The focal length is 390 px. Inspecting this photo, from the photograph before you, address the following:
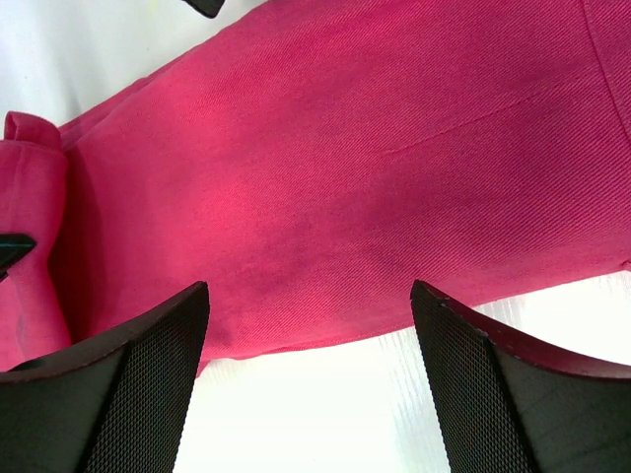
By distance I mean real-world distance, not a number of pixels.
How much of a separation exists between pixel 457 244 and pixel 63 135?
35.9 centimetres

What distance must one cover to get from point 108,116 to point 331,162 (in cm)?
20.7

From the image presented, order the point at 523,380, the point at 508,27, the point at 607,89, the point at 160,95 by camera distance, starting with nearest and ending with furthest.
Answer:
the point at 523,380 → the point at 607,89 → the point at 508,27 → the point at 160,95

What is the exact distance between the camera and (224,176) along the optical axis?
10.66 inches

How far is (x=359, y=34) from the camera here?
21.4cm

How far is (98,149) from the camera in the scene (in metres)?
0.329

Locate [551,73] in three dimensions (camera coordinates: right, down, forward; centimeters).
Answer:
(10.4, -7.2, 16.7)

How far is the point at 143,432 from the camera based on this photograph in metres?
0.092

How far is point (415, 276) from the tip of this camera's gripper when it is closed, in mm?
69

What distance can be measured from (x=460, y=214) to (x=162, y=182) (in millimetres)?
225

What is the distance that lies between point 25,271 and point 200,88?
196 mm

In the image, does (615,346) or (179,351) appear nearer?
(179,351)

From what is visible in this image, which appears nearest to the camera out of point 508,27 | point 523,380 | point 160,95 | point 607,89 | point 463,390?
point 523,380

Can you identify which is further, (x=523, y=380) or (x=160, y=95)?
(x=160, y=95)

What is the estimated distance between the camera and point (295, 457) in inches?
11.48

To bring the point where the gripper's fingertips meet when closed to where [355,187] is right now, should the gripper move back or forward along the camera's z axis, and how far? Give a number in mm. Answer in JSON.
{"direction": "forward", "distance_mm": 75}

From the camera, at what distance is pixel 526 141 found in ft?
0.552

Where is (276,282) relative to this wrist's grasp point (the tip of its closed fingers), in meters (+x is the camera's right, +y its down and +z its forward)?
(-0.021, 0.007, 0.092)

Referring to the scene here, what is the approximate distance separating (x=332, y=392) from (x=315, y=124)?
181mm

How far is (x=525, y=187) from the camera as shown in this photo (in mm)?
167

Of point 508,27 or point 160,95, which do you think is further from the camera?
point 160,95

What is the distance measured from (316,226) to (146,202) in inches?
6.38

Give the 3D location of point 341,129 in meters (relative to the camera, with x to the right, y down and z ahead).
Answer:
(0.016, -0.063, 0.224)

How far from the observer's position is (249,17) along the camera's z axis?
23.5 centimetres

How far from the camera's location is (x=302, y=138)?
23.7cm

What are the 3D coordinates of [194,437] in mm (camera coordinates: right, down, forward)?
(-106, 177, 339)

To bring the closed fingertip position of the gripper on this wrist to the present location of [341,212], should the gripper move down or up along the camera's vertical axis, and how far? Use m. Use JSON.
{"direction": "up", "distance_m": 0.035}
